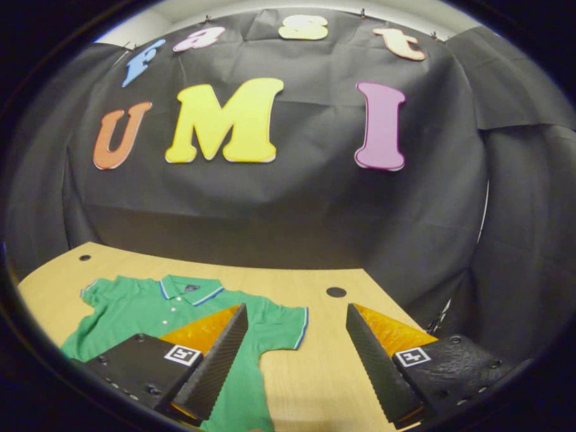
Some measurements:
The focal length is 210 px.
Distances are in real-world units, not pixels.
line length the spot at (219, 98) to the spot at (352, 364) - 813 millimeters
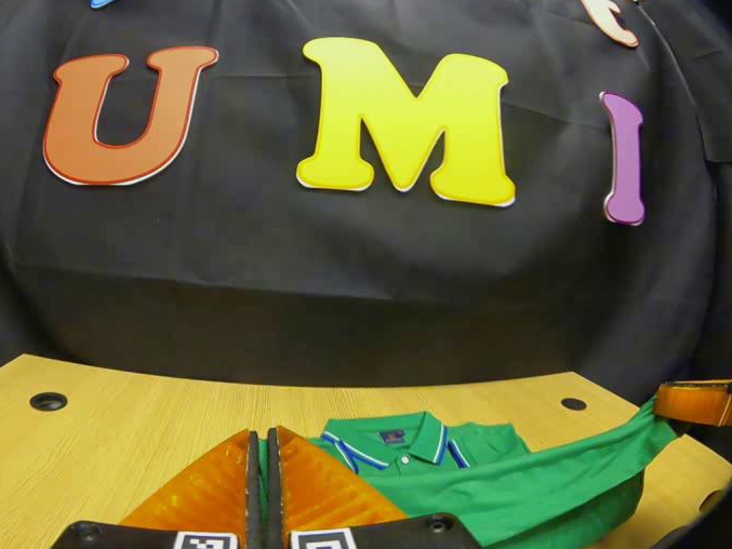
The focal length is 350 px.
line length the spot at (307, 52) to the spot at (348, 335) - 495 millimeters
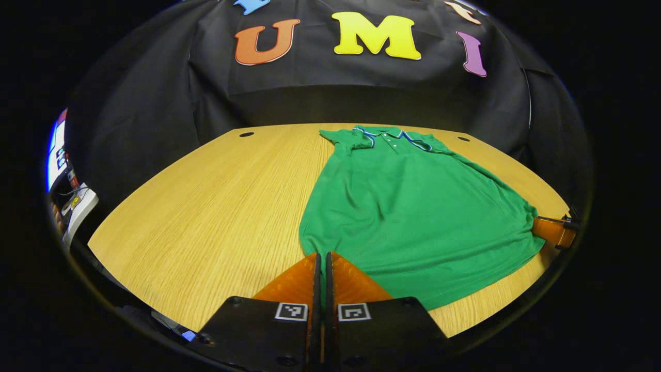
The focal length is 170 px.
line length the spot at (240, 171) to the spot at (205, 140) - 613 millimeters
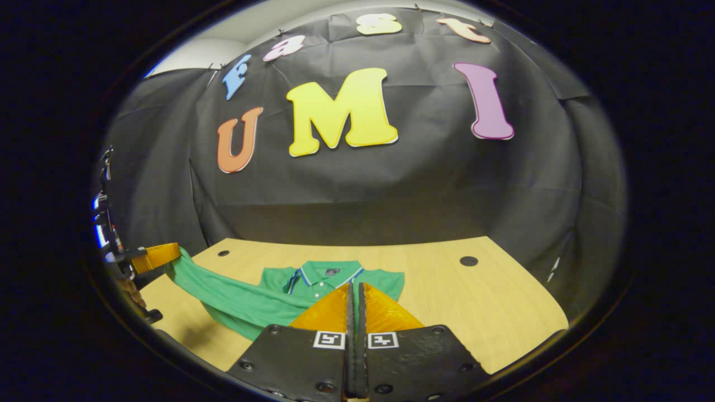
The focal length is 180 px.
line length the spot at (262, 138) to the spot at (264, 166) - 124 millimeters
